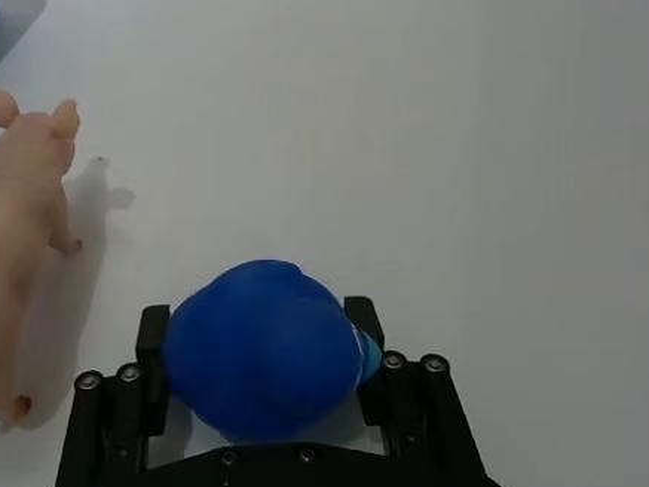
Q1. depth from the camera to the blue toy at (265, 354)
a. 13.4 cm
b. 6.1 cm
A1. a

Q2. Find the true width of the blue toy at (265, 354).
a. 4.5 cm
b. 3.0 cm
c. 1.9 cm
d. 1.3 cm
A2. a

